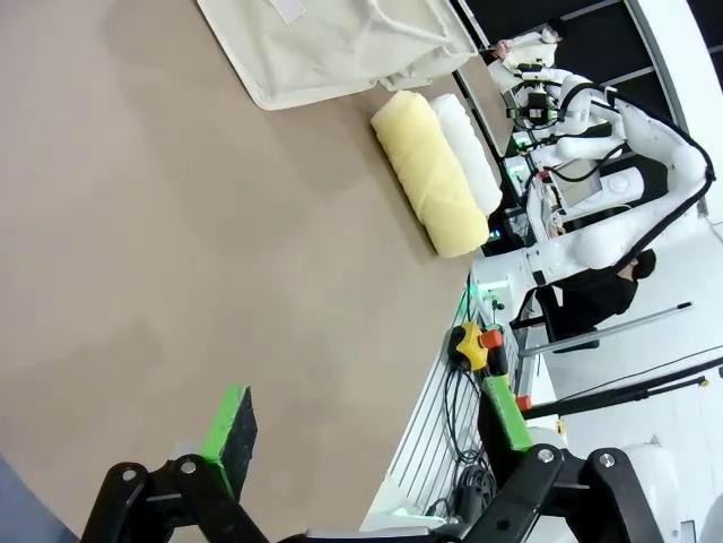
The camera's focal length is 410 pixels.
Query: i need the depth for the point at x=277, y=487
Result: Looks like 24.4cm.
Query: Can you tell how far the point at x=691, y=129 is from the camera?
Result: It's 286.6cm away.
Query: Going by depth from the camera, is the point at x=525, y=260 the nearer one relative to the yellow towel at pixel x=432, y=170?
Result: No
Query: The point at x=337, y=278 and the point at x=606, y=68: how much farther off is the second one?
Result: Something like 285.7cm.
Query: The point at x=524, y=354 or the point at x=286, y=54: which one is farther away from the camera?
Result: The point at x=524, y=354 sits farther back.
